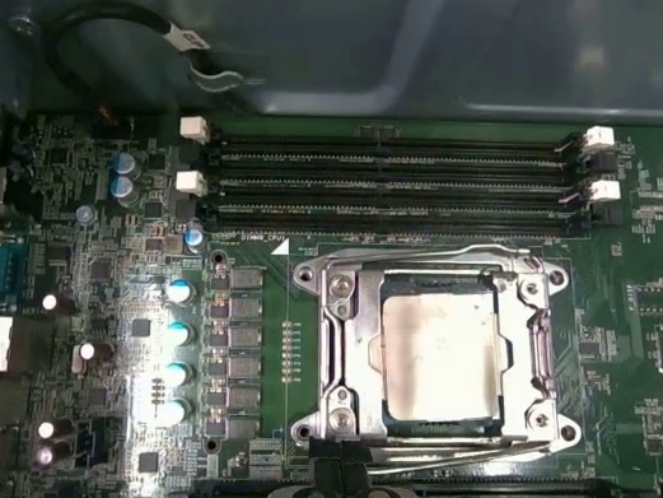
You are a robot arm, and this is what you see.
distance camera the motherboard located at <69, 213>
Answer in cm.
18.6

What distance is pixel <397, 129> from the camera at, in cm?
20.2

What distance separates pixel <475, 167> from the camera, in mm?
199

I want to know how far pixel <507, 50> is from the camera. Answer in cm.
16.5

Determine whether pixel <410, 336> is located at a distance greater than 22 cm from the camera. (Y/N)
N

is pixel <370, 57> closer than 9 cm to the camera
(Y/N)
N

